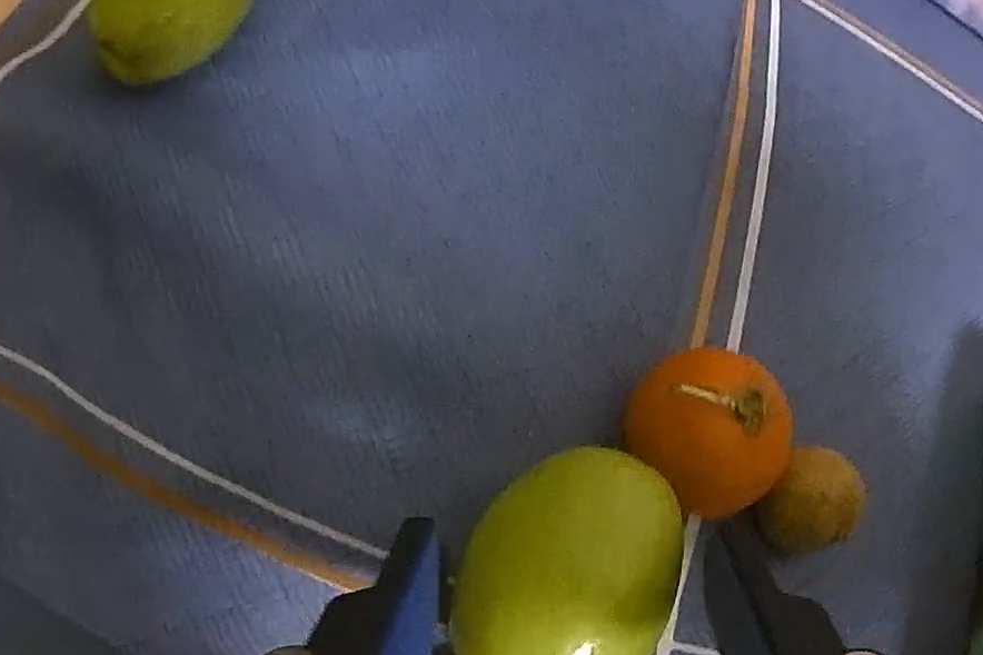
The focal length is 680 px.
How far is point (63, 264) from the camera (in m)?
0.12
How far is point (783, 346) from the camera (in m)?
0.17
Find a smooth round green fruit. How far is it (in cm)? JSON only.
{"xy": [566, 583], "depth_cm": 10.5}
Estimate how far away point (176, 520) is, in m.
0.12
